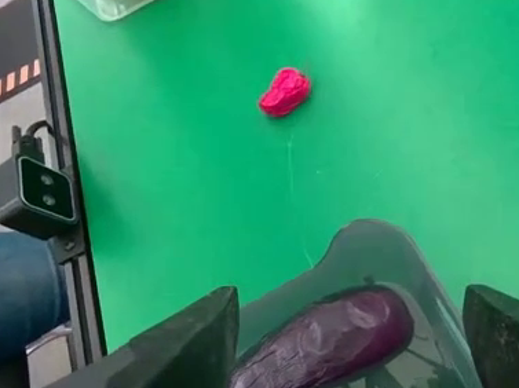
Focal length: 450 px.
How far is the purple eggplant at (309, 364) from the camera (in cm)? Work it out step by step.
Actual span ≈ 3.8 cm
Edge pixels: (290, 322), (320, 387)
Span in the image = √((320 − 290)² + (387 − 322)²) = 72 px
Distance = focal length × actual span / span in the image = 450 × 3.8 / 72 = 23.8 cm
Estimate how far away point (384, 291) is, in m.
0.25
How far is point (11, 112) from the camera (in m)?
1.98
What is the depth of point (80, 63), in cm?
43.4
